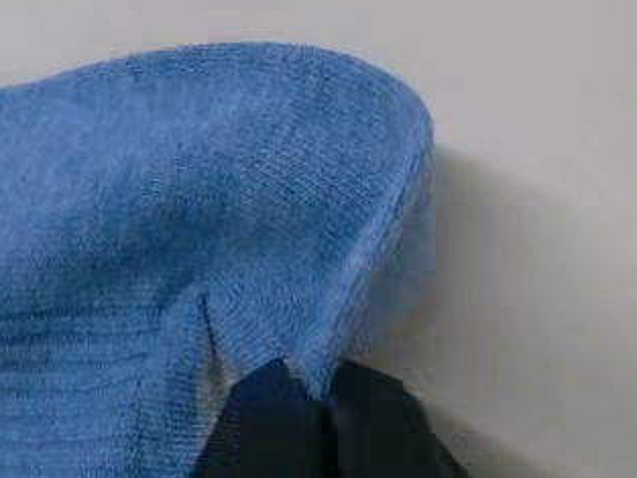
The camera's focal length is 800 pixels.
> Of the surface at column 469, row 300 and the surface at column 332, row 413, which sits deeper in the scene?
the surface at column 469, row 300
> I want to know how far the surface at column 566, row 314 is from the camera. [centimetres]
11 cm
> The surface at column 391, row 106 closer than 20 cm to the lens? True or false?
true
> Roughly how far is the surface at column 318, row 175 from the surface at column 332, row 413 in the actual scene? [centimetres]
3 cm
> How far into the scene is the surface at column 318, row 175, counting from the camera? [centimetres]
10 cm
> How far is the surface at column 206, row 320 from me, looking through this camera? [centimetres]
11 cm
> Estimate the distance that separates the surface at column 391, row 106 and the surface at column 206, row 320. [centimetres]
4 cm
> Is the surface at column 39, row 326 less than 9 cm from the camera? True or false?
false
